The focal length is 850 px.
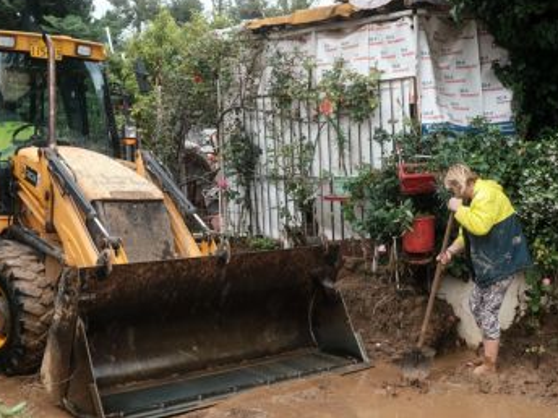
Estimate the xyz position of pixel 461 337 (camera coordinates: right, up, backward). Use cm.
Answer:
(174, -123, -810)

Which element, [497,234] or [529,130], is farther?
[529,130]

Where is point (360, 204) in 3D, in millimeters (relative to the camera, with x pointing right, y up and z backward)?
(877, 42, -9087)

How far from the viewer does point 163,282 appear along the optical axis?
21.0 ft

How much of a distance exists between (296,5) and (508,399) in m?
28.5

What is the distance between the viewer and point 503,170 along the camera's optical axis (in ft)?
25.5

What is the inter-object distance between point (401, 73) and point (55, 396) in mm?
5732

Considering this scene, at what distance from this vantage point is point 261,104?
11.3 meters

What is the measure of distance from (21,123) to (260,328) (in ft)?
9.35

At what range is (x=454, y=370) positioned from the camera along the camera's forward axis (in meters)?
7.38

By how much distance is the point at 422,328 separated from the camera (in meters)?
7.44

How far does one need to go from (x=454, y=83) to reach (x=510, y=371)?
4.05m

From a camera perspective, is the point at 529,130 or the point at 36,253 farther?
the point at 529,130

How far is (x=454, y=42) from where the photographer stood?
10.0 m

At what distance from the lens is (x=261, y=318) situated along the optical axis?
724 centimetres

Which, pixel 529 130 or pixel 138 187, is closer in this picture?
pixel 138 187

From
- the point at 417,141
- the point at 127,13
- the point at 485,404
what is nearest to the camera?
the point at 485,404

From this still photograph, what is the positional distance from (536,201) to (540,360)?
1.36 meters

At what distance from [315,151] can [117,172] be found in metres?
4.08

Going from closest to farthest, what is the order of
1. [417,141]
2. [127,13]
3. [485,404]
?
[485,404], [417,141], [127,13]

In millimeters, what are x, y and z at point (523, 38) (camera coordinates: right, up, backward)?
(2596, 1820, -9069)

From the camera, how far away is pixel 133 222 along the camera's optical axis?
22.6ft

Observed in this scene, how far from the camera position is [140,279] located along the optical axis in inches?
245
